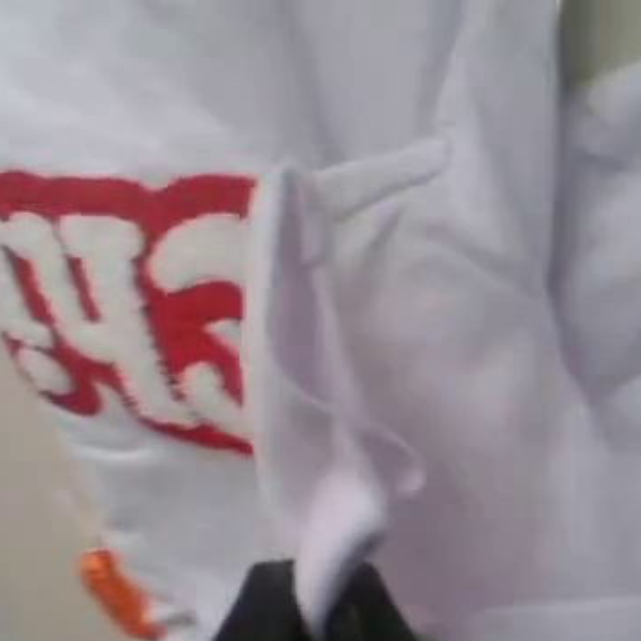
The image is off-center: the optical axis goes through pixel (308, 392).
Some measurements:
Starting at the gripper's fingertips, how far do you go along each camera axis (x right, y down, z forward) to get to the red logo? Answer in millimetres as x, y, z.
(-56, -64, 131)
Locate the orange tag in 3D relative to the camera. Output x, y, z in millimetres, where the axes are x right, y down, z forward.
(-80, 92, 387)
